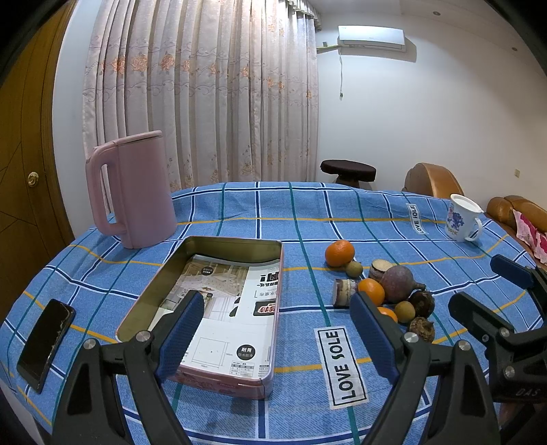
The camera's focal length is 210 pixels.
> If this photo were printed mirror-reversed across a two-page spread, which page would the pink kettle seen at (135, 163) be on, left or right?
right
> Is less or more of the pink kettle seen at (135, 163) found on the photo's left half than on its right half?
more
